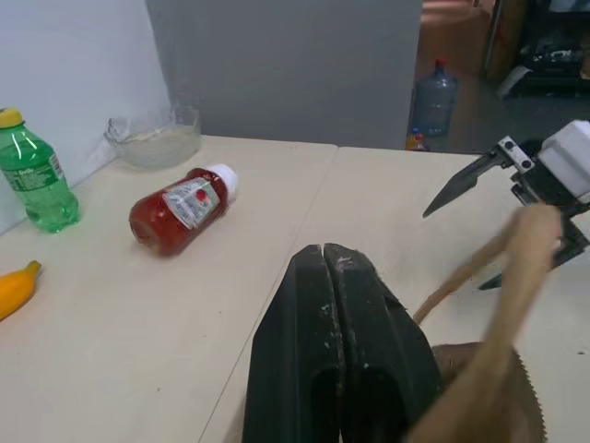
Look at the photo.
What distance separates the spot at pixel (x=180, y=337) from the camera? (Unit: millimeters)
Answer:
342
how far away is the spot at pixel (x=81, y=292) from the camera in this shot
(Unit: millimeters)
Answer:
398
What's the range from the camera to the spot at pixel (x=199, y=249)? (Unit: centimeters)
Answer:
44.1
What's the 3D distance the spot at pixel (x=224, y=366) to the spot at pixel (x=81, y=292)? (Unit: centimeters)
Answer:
20.0
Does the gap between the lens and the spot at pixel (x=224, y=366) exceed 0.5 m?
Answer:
No
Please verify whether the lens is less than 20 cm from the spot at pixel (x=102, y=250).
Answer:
No
